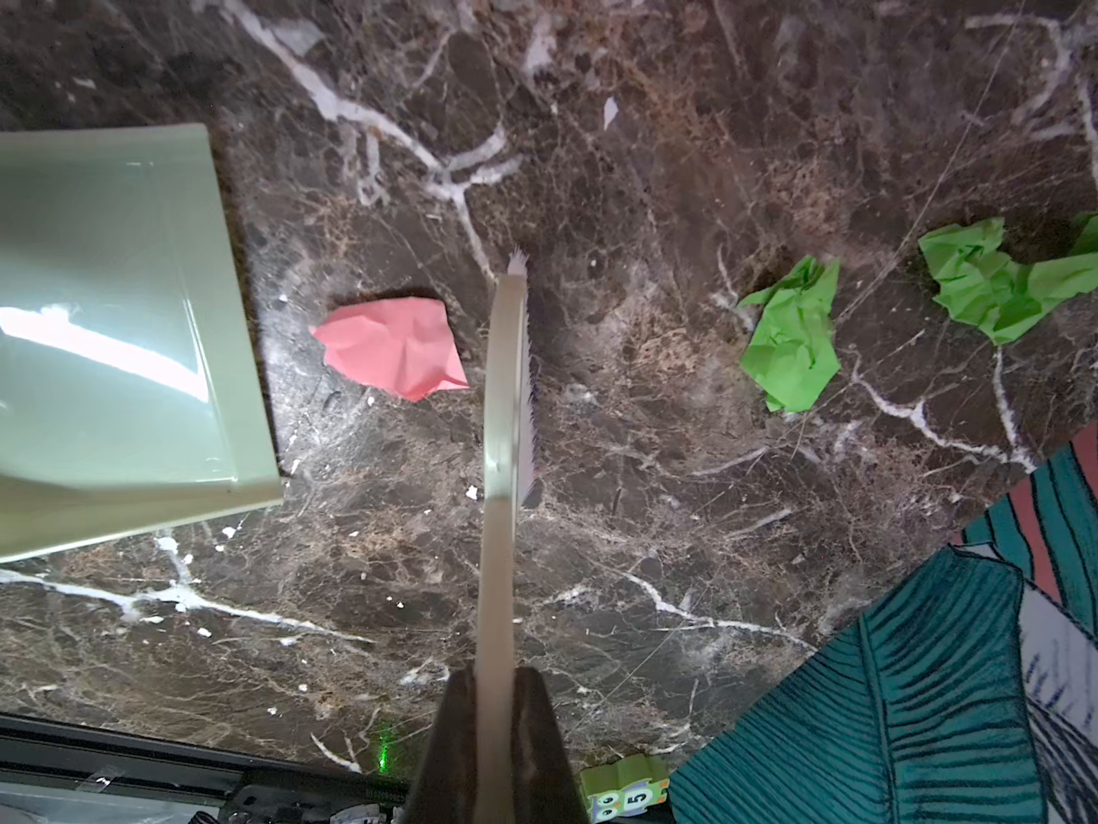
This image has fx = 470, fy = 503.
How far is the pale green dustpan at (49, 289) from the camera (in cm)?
16.9
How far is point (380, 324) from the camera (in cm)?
18.4
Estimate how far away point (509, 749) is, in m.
0.076
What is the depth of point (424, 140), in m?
0.158
